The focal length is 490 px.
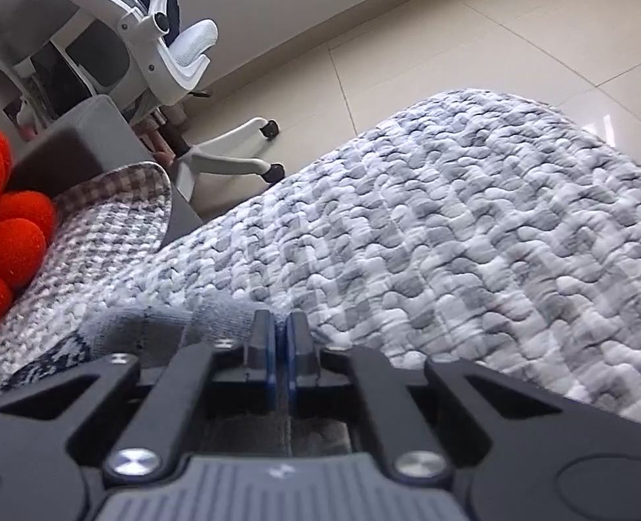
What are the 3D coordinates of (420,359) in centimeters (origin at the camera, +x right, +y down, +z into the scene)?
(5.3, 5.2, 25.0)

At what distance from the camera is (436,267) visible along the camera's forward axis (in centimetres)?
28.9

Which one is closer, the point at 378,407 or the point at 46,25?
the point at 378,407

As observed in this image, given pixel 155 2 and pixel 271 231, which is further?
pixel 155 2

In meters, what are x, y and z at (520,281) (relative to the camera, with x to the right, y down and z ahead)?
(0.109, 0.014, 0.251)

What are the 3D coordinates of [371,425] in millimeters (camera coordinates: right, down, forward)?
(8, 25, 70)

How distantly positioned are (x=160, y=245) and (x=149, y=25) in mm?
580

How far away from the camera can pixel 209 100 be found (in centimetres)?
213.8

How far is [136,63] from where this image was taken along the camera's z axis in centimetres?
98.7

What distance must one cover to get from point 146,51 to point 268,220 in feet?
2.564

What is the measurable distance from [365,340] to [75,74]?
1.025 meters

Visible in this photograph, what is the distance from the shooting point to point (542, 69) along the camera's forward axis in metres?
1.107

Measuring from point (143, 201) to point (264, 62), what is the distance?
1535 mm

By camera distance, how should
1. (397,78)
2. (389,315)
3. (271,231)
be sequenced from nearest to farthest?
(389,315)
(271,231)
(397,78)

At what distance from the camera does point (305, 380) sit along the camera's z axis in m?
0.096

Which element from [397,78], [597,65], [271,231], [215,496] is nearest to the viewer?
[215,496]

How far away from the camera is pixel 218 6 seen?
1927 millimetres

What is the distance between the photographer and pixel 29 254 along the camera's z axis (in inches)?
25.23

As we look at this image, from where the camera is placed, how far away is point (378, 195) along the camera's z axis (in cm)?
36.7

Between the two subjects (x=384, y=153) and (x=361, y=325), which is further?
(x=384, y=153)

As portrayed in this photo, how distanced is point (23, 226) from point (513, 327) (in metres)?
0.696

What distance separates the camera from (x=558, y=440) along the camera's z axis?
0.061 meters

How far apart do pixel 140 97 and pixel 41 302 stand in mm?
650
